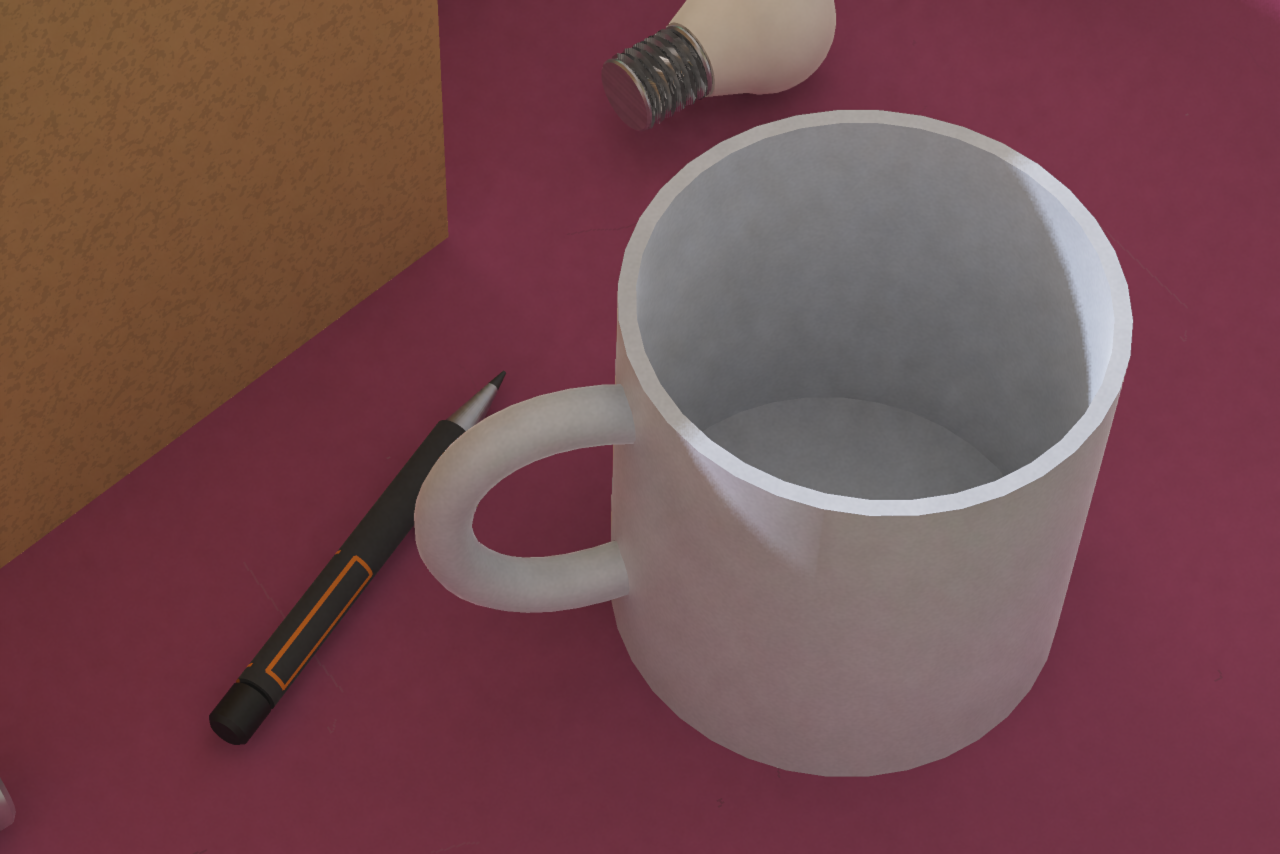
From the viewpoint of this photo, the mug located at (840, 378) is 21.9 inches away.
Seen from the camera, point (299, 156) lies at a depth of 20.8 inches.
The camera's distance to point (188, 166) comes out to 19.9 inches.
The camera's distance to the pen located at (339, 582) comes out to 20.8 inches.
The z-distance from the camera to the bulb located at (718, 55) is 23.2 inches.
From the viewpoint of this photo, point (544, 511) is 21.6 inches away.
